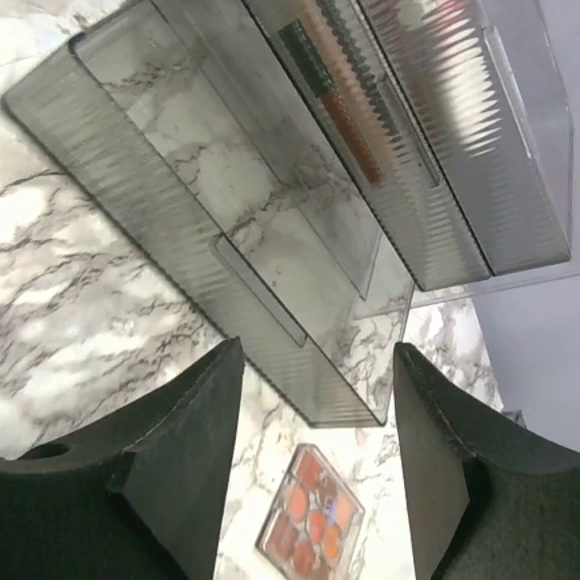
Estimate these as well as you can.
1. How far do I need to slide sideways to line up with the palette at <307, 538>?
About 12 mm to the left.
